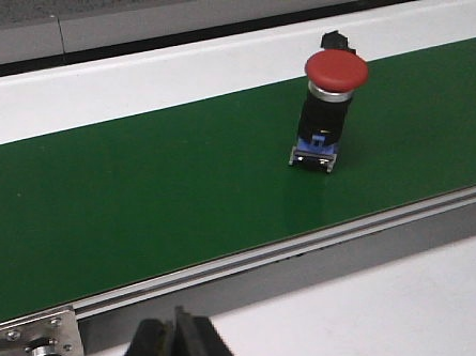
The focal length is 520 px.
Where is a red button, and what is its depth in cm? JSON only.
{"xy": [336, 70], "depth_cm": 31.1}
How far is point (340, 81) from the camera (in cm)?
30.6
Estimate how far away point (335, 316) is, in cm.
37.7
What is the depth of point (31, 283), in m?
0.318
